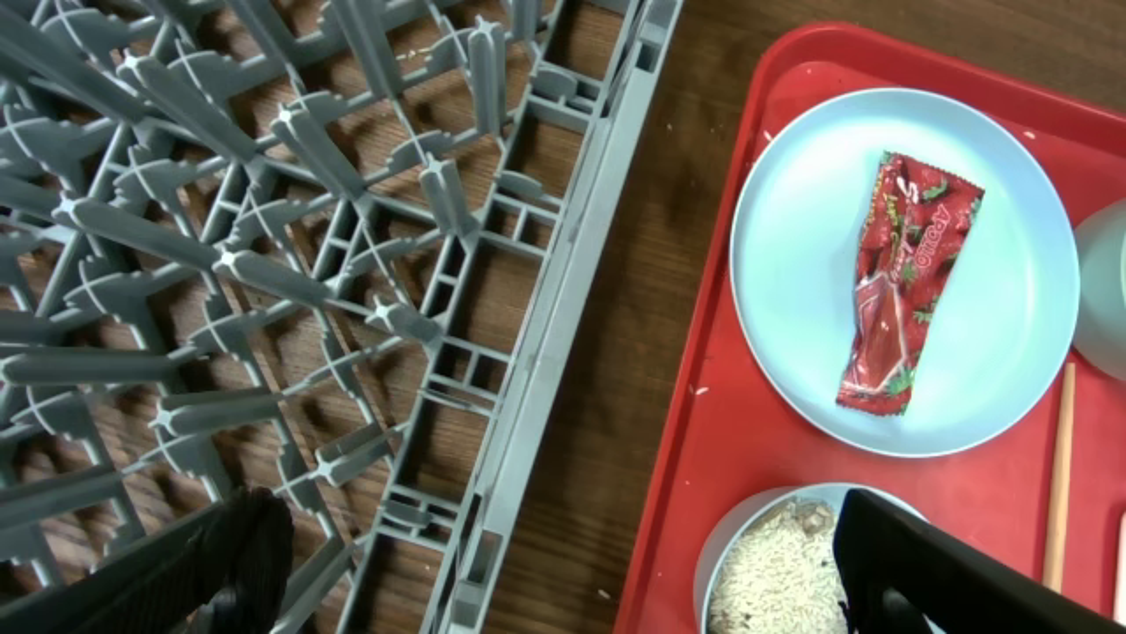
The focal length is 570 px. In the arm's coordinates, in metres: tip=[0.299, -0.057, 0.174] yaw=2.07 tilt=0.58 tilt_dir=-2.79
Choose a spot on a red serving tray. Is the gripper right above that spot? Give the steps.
Red serving tray: at (741, 446)
Spot straight below the gripper: (533, 456)
Gap right in the picture ≈ 0.109 m
Gap up in the picture ≈ -0.007 m
Picture right, in the arm's axes = (cos(yaw), sin(yaw)) = (cos(2.07), sin(2.07)) = (-0.479, 0.878)
Picture up, in the arm's axes = (-sin(yaw), cos(yaw)) = (-0.878, -0.479)
Move = gap right × picture right + gap up × picture up = 0.109 × (-0.479, 0.878) + (-0.007) × (-0.878, -0.479) = (-0.046, 0.099) m
New position = tip + move = (0.299, -0.057) + (-0.046, 0.099) = (0.253, 0.042) m
Length of the move = √((-0.046)² + 0.099²) = 0.109 m
Lined up (within 0.02 m)? 0.109 ≥ 0.02, so no
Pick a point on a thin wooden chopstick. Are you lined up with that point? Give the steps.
Thin wooden chopstick: at (1061, 465)
Spot straight below the gripper: (533, 456)
Gap right in the picture ≈ 0.282 m
Gap up in the picture ≈ -0.016 m
Picture right, in the arm's axes = (cos(yaw), sin(yaw)) = (cos(2.07), sin(2.07)) = (-0.479, 0.878)
Picture up, in the arm's axes = (-sin(yaw), cos(yaw)) = (-0.878, -0.479)
Move = gap right × picture right + gap up × picture up = 0.282 × (-0.479, 0.878) + (-0.016) × (-0.878, -0.479) = (-0.121, 0.255) m
New position = tip + move = (0.299, -0.057) + (-0.121, 0.255) = (0.178, 0.198) m
Length of the move = √((-0.121)² + 0.255²) = 0.282 m
Lined up (within 0.02 m)? 0.282 ≥ 0.02, so no
